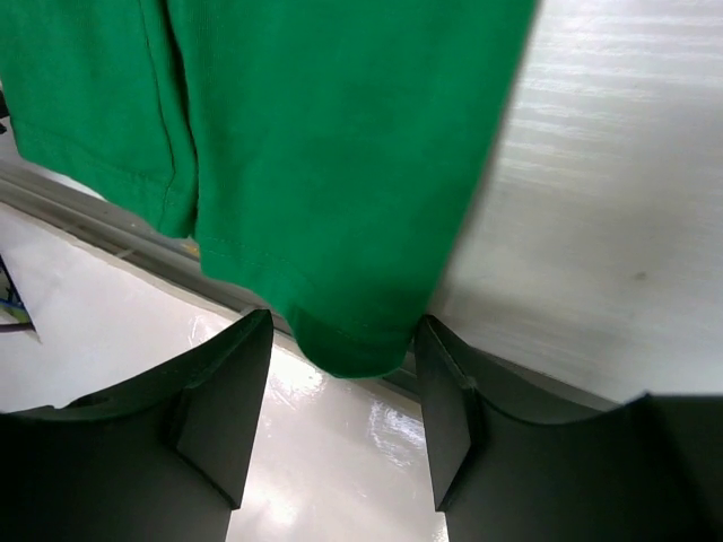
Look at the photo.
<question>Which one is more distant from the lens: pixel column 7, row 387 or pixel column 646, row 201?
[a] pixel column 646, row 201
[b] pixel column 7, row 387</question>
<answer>b</answer>
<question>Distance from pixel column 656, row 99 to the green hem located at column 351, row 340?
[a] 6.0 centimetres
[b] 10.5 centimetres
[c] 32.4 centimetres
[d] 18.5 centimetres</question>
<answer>b</answer>
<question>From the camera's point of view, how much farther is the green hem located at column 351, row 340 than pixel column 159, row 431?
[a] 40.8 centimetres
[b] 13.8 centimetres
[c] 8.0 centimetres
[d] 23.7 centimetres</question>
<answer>c</answer>
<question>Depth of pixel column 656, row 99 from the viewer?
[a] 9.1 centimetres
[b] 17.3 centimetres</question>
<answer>a</answer>
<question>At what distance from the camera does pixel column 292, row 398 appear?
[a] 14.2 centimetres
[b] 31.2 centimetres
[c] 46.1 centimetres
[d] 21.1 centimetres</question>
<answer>d</answer>
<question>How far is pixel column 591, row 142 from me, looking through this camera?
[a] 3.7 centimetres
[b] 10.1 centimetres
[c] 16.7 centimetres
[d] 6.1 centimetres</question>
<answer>b</answer>
